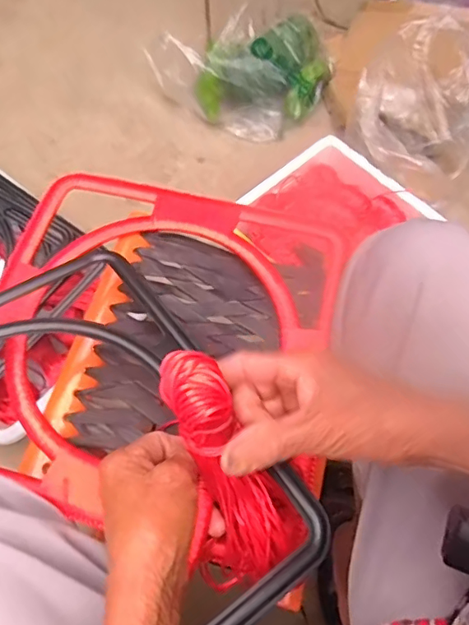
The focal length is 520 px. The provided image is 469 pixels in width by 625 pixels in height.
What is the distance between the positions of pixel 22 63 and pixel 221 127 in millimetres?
462

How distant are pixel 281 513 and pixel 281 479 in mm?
27

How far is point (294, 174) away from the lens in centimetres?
83.1

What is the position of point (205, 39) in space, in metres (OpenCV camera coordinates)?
(-0.063, -0.589, 1.114)

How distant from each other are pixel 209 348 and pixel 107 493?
203 mm

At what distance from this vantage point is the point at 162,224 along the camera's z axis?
548mm

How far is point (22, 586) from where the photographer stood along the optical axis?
1.085ft

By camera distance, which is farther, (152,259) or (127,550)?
(152,259)

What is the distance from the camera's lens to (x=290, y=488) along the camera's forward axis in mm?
373

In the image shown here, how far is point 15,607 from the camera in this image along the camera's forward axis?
32.3 centimetres

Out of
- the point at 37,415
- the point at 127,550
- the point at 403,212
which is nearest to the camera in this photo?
the point at 127,550

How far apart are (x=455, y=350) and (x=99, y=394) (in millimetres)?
302

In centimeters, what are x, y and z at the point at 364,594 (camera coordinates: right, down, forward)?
(10.0, 21.7, 40.9)

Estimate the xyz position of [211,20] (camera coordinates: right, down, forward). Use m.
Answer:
(-0.046, -0.595, 1.052)

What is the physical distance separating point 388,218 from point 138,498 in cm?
63.5

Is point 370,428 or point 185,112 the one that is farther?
point 185,112

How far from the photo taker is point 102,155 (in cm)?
100.8

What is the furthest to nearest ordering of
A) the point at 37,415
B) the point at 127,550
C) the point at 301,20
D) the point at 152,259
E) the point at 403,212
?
1. the point at 301,20
2. the point at 403,212
3. the point at 152,259
4. the point at 37,415
5. the point at 127,550

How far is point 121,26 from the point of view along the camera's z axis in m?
1.169

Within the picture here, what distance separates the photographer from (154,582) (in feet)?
0.922

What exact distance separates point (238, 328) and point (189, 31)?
0.885 m

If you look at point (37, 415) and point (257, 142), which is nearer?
point (37, 415)

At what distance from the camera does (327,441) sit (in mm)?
296
